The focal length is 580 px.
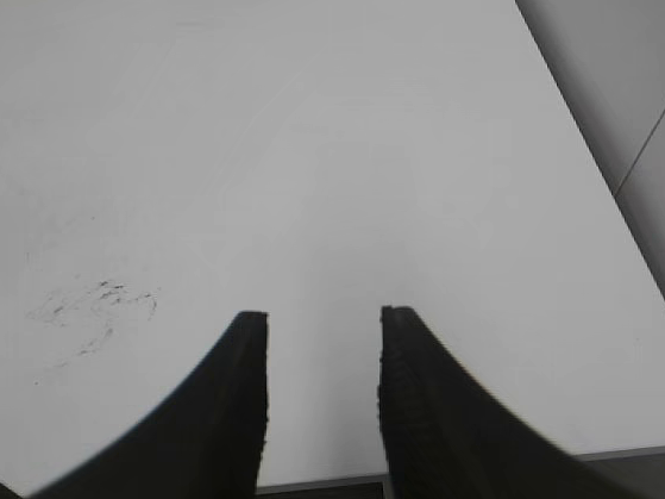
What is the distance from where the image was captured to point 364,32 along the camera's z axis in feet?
1.824

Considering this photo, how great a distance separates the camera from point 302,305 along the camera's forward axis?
39.1 centimetres

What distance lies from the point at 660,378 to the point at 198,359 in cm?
28.4

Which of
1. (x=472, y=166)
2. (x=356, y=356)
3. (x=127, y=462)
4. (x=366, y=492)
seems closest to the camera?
(x=127, y=462)

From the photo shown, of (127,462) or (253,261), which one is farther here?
(253,261)

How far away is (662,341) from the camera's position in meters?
0.373

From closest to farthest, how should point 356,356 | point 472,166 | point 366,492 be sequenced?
point 366,492 < point 356,356 < point 472,166

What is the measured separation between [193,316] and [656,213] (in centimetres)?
34.3

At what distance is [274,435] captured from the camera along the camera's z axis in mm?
344

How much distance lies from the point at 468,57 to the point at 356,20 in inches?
4.59

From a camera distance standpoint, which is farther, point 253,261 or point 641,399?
point 253,261

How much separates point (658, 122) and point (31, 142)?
0.488 metres

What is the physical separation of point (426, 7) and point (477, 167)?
0.701ft

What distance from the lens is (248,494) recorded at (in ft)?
0.332

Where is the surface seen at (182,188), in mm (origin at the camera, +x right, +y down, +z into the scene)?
(-116, -47, 449)

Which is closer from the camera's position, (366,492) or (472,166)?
(366,492)

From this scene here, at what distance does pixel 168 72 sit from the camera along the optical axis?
0.527m

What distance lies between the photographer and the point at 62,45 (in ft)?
1.801

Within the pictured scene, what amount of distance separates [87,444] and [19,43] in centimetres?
40.3

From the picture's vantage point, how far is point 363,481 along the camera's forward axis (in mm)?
330

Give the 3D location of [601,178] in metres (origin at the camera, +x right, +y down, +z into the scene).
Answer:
(0.206, -0.055, 0.449)

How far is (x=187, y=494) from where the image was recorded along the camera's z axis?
0.063m

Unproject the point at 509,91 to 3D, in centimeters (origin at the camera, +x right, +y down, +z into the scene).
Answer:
(15.4, -13.8, 50.7)
